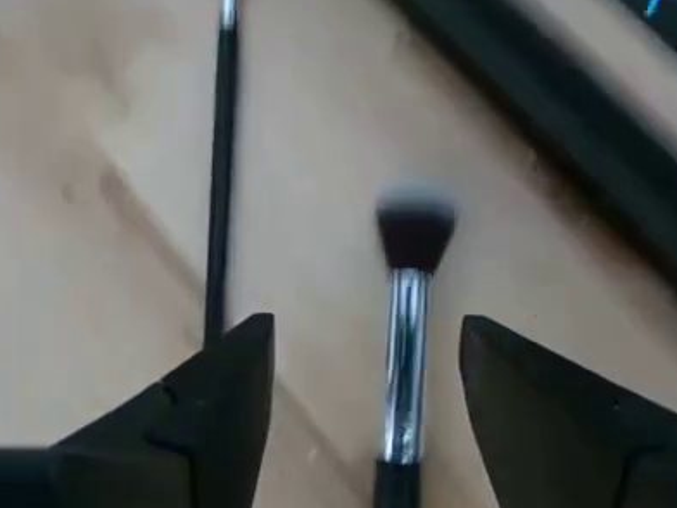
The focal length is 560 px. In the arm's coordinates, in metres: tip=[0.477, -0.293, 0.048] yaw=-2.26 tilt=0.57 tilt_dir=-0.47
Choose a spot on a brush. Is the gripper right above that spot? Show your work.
Brush: pixel (406, 334)
Going straight down, the gripper lands at: (379, 343)
Gap right in the picture ≈ 0.008 m
Gap up in the picture ≈ 0.003 m
Picture right, in the arm's axes = (cos(yaw), sin(yaw)) = (cos(-2.26), sin(-2.26)) = (-0.636, -0.772)
Picture up, in the arm's axes = (-sin(yaw), cos(yaw)) = (0.772, -0.636)
Move = gap right × picture right + gap up × picture up = 0.008 × (-0.636, -0.772) + 0.003 × (0.772, -0.636) = (-0.003, -0.008) m
Goal = tip + move = (0.477, -0.293) + (-0.003, -0.008) = (0.474, -0.301) m
Distance to move = √((-0.003)² + (-0.008)²) = 0.009 m
Lined up (within 0.02 m)? 0.009 < 0.02, so yes
